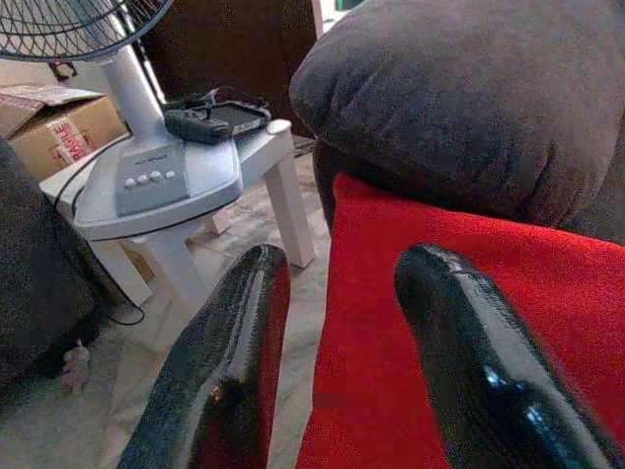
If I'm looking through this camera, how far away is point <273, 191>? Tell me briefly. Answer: Point <273, 191> has a depth from the camera of 80.8 cm.
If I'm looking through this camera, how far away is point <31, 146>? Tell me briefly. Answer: Point <31, 146> has a depth from the camera of 75.1 cm.
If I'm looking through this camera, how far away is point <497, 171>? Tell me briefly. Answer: Point <497, 171> has a depth from the camera of 28.6 cm.
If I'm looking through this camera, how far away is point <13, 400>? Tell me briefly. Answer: Point <13, 400> has a depth from the camera of 80.8 cm.
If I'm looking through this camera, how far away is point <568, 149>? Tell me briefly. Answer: Point <568, 149> has a depth from the camera of 28.2 cm.
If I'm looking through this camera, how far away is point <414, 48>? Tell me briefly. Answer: Point <414, 48> has a depth from the camera of 30.4 cm.
